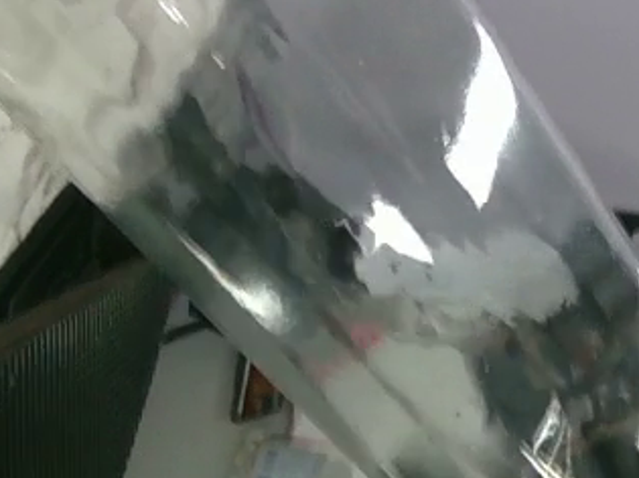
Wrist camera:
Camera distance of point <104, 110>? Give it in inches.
about 4.7 inches
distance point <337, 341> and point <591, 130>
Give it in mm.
about 693 millimeters
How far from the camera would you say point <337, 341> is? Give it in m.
about 0.140 meters
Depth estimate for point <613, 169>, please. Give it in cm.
about 79.7 centimeters
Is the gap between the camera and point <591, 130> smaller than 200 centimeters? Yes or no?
yes
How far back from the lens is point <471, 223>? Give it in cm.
about 13.5 centimeters
